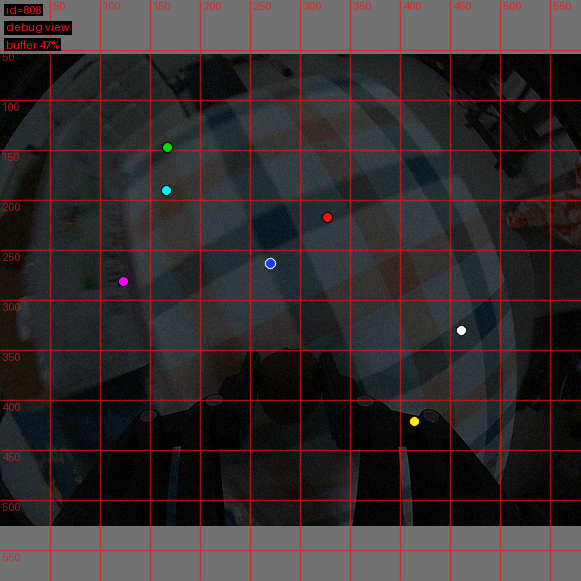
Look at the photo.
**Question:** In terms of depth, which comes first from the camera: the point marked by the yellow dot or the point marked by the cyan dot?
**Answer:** point marked by the yellow dot

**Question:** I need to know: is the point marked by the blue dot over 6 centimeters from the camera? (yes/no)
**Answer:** yes

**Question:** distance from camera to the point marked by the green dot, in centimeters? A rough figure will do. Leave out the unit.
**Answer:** 16

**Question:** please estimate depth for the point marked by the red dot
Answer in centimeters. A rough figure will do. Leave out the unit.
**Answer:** 15

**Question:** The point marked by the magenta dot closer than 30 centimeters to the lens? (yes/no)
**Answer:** yes

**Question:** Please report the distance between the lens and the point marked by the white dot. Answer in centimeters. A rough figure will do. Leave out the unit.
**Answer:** 14

